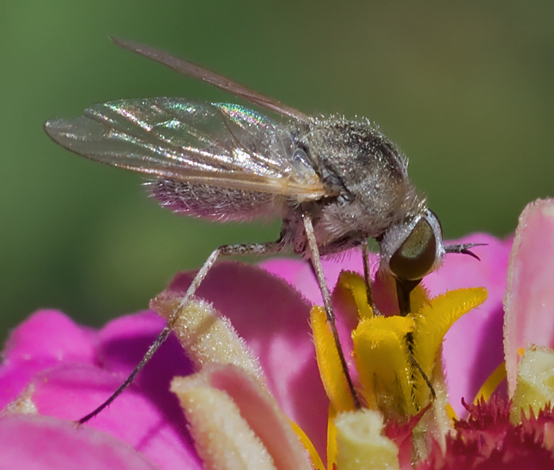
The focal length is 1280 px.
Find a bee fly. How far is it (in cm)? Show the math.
Pixel: (266, 181)
Edge pixels: (48, 122), (471, 253)
Span in pixels = √((471 - 48)² + (253 - 122)²) = 443 px
Physical span ≈ 1.0 cm
Distance from the camera = focal length · physical span / span in pixels = 1280 · 1.0 / 443 = 2.9 cm
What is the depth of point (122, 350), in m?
0.031
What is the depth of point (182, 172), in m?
0.028
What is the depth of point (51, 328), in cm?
3.1
